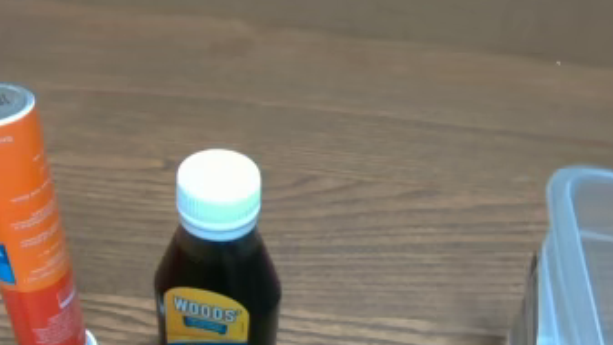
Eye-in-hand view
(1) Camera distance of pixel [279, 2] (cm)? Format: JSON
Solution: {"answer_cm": 58.6}
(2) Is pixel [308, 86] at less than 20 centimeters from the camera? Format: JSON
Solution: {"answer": false}
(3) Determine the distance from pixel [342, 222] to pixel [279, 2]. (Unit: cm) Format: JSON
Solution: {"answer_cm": 29.8}
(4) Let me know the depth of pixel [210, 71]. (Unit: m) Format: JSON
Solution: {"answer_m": 0.508}
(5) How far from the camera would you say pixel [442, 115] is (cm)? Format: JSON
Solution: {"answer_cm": 48.8}
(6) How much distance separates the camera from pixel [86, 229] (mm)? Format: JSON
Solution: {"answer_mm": 340}
